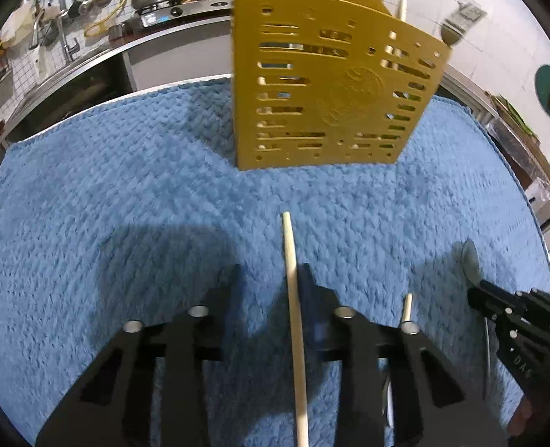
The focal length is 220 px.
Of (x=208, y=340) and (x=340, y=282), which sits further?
(x=340, y=282)

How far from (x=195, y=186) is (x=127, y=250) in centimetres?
6.8

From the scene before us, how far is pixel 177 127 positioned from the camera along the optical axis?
186 millimetres

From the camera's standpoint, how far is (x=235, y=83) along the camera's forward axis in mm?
104

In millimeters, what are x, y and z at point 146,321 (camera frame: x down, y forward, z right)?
(58, 105, -75)

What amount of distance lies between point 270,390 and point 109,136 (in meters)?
0.272

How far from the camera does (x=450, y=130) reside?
0.257 metres

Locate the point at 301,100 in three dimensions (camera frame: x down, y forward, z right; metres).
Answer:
(-0.075, 0.119, 0.016)

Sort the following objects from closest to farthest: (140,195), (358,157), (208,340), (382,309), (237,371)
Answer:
(208,340) < (237,371) < (382,309) < (140,195) < (358,157)

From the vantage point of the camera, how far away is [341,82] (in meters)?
0.110

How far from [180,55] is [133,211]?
36.86 inches

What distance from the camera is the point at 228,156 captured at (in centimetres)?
17.1

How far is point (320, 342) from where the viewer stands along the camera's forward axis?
0.065 metres

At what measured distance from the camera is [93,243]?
122mm

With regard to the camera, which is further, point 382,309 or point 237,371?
point 382,309

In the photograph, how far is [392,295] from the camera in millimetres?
126

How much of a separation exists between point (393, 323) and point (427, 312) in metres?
0.032

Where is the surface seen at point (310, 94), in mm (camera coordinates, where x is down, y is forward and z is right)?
(-78, 117, 22)

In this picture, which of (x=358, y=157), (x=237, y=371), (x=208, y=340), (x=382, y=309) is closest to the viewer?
(x=208, y=340)

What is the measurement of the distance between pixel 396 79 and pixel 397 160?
0.324 ft

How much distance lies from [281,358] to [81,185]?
0.216 m

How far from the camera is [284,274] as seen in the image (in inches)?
5.05
